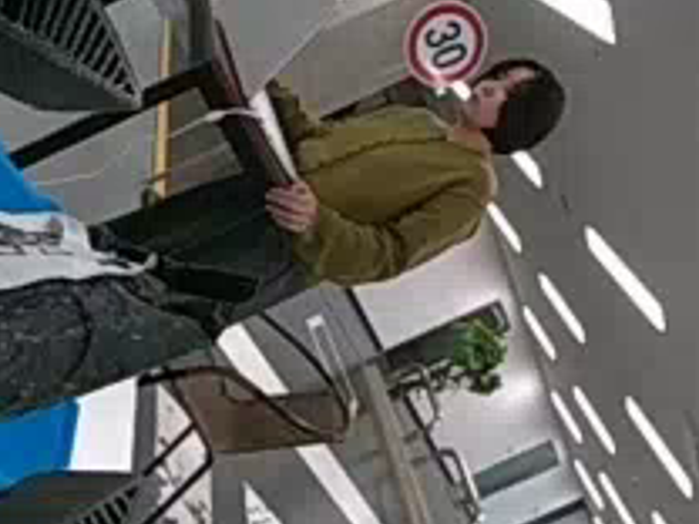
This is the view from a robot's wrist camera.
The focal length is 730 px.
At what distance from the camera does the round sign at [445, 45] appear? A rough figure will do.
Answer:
roughly 3.9 meters
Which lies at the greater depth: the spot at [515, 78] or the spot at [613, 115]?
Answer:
the spot at [613, 115]
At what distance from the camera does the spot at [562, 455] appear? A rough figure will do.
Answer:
roughly 8.7 meters
